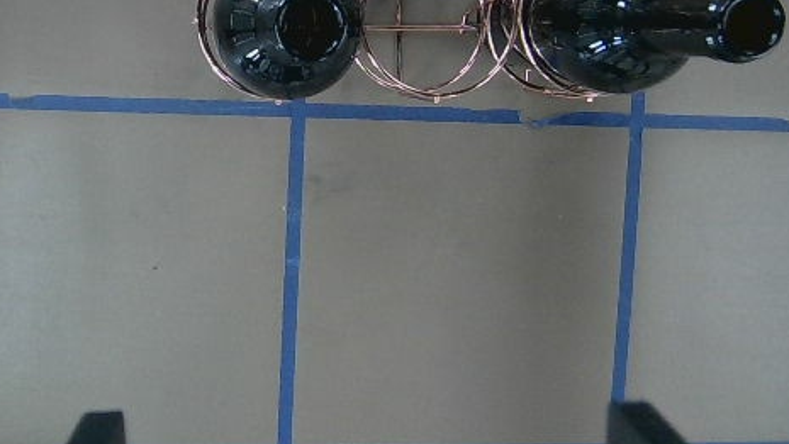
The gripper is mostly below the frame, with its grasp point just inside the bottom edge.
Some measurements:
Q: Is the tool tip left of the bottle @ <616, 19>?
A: yes
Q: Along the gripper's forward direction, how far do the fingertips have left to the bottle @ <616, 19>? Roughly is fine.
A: about 21 cm
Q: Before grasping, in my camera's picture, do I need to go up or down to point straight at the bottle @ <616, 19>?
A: up
